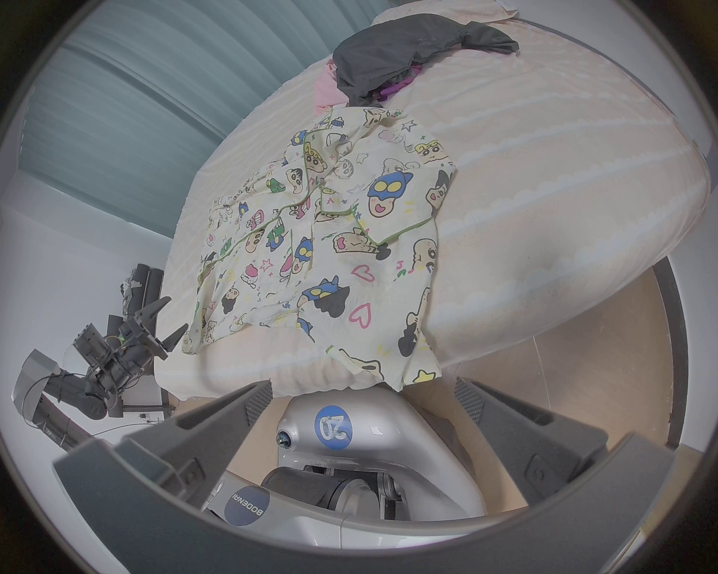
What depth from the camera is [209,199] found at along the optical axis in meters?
0.60

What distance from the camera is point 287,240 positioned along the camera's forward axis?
0.27 metres

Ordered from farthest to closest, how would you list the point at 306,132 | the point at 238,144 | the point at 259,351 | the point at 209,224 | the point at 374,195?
1. the point at 238,144
2. the point at 209,224
3. the point at 306,132
4. the point at 259,351
5. the point at 374,195

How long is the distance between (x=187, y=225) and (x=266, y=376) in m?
0.89

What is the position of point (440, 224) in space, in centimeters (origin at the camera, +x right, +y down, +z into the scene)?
(8.3, -6.2, 18.1)

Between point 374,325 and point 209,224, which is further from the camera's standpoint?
point 209,224

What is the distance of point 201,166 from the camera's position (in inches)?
48.27

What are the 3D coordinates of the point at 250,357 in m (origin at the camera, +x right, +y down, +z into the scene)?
(-0.161, 0.106, 0.258)

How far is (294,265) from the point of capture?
0.25 m

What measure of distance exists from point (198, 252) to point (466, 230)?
68.5 cm

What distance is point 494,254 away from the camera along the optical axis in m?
0.15

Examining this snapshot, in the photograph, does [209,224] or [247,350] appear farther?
[209,224]

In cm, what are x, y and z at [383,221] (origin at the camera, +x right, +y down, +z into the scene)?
(2.6, -6.5, 18.8)

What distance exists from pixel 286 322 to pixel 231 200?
384 mm

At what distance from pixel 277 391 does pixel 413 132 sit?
435 millimetres

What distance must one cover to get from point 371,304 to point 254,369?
213 mm

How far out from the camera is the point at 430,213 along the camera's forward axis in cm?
17.9

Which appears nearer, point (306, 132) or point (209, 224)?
point (306, 132)

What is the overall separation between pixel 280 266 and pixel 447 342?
235 mm

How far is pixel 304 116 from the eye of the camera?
404mm

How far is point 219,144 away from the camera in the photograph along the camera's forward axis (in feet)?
3.73

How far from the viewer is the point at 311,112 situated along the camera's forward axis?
1.285ft

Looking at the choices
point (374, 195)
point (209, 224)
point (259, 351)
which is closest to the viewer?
point (374, 195)
